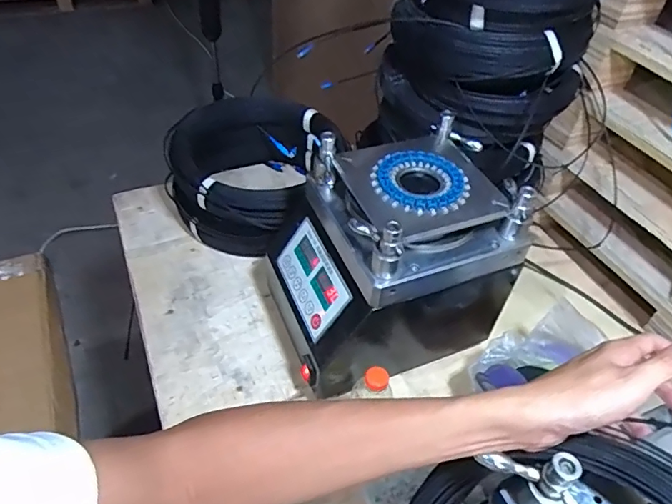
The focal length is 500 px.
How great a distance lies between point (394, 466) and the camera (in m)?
0.359

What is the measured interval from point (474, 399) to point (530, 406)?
3.8 centimetres

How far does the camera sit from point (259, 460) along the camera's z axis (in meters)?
0.349

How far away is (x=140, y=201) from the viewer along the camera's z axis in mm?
962

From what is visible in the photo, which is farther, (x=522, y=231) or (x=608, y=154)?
(x=608, y=154)

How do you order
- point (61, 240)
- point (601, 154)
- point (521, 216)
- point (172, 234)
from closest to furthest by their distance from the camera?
point (521, 216) < point (172, 234) < point (601, 154) < point (61, 240)

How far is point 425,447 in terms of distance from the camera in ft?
1.165

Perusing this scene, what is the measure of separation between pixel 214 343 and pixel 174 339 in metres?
0.062

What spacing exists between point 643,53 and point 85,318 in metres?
1.706

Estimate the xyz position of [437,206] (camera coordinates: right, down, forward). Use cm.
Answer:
(11.8, -5.3, 57.2)

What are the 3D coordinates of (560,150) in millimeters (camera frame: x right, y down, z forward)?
(468, -212, 1033)

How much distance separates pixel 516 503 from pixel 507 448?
0.192 feet

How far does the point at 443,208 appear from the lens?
1.875ft

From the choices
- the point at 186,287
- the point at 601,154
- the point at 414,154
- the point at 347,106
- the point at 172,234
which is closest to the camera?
the point at 414,154

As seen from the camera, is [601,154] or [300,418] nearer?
[300,418]

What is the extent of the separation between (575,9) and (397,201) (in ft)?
1.451

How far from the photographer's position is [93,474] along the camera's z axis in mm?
298

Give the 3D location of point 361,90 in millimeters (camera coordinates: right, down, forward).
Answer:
(76, -483, 1493)

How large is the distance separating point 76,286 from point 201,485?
65.09 inches

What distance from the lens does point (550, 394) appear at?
0.347 meters

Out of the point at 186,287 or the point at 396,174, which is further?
the point at 186,287

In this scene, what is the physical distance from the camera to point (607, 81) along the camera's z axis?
0.927 m

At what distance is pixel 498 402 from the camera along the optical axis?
349 millimetres
